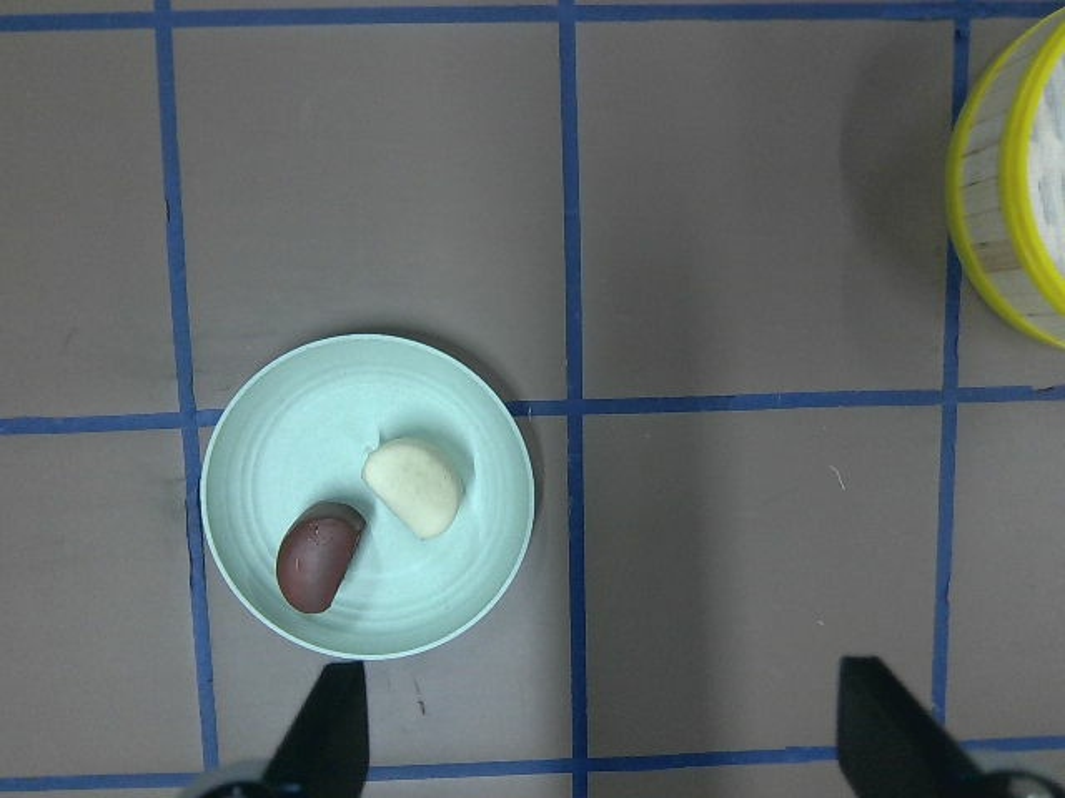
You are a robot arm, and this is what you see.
### What does the pale green plate measure across, in inches? Roughly is fine.
Around 8 inches

### would the white bun at pixel <413, 486> be more than 4 inches across
Yes or no?
No

### What distance separates the pale green plate from the camera, in inches? Roughly is fine.
Around 19 inches

### Guess how far the brown bun at pixel <318, 561> is from the lens. (in inches) Roughly is fine.
Around 18 inches

